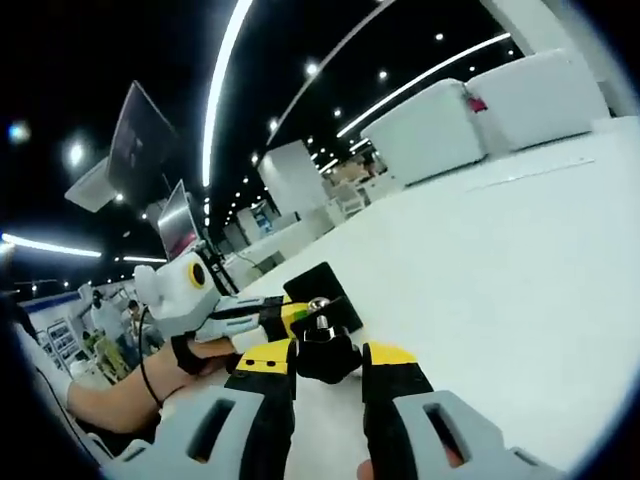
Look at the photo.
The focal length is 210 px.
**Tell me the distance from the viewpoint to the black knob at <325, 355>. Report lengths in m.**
about 0.105 m

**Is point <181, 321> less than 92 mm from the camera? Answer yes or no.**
no

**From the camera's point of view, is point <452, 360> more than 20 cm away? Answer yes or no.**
no

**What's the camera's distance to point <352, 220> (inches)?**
about 27.2 in

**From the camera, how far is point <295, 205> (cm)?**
about 452.8 cm

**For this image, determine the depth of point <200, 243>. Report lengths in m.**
about 0.598 m

